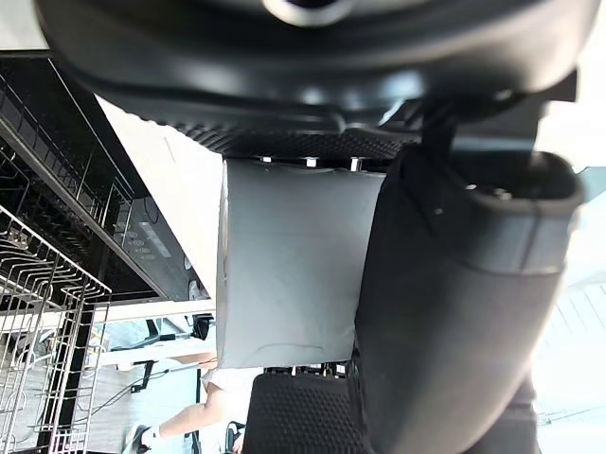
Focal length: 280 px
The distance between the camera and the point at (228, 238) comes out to 7.6 cm.
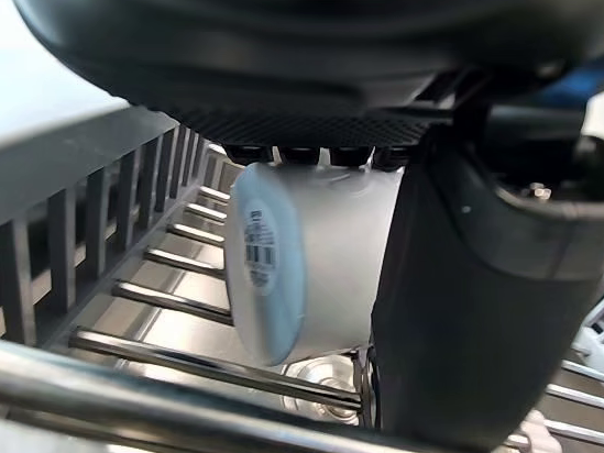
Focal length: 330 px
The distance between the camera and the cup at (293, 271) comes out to 8.8 cm.
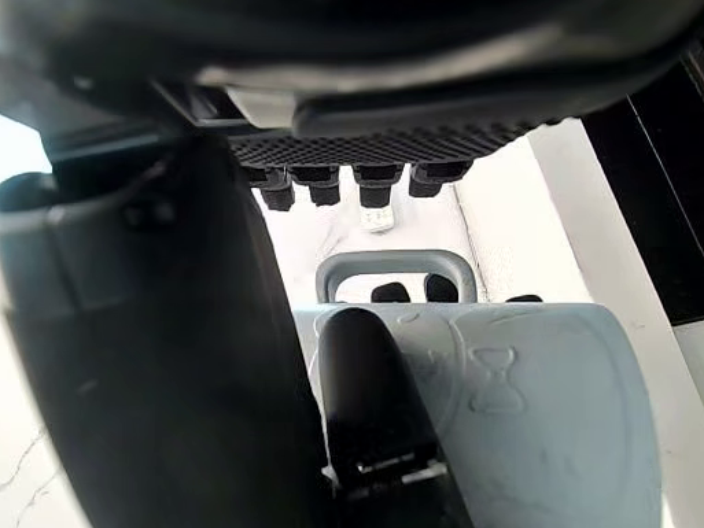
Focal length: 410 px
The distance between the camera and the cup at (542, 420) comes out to 8.6 cm.
